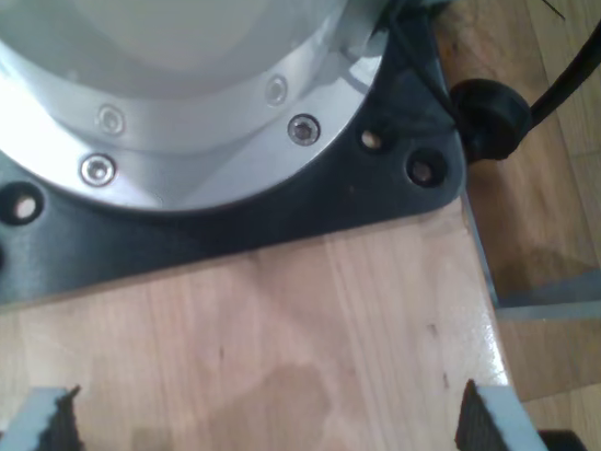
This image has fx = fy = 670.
Query: The spot at pixel (541,184) or the spot at pixel (127,394): which one is farther away from the camera?
Result: The spot at pixel (541,184).
Query: which is nearer, the spot at pixel (45,131) or the wooden tabletop at pixel (297,342)
Result: The spot at pixel (45,131).
Query: Which object, the spot at pixel (171,135) or the spot at pixel (80,230), has more distance to the camera?
Result: The spot at pixel (80,230).
Query: Depth to the spot at pixel (314,300), please. I need it in inches.
Result: 7 inches.
Query: What's the depth to the spot at pixel (280,312) in inches?
Result: 7 inches.
